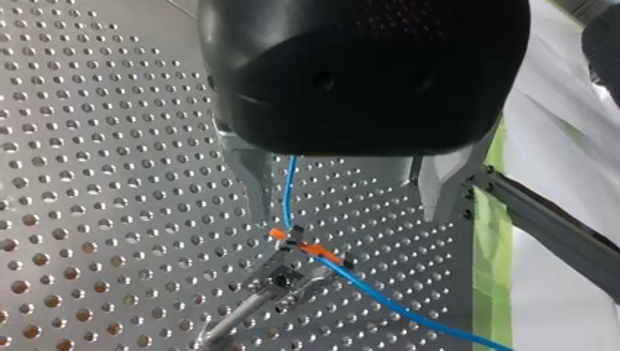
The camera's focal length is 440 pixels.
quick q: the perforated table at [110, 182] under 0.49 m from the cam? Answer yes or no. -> Yes.
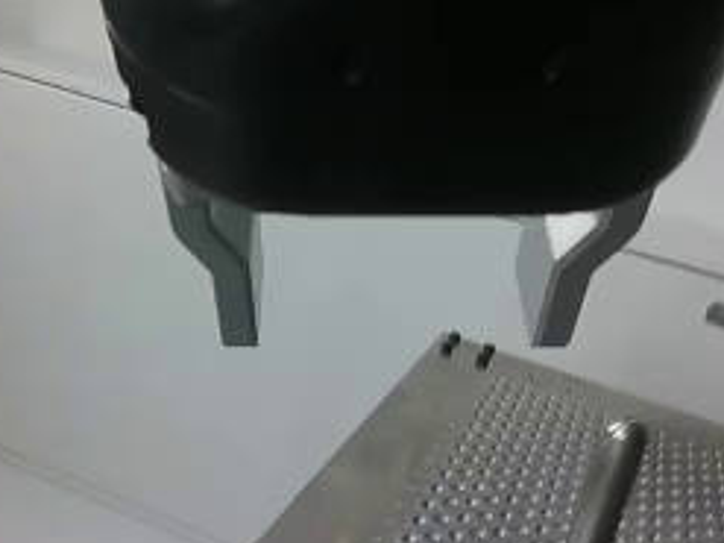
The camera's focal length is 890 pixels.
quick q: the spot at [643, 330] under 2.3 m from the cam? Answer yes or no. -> Yes.
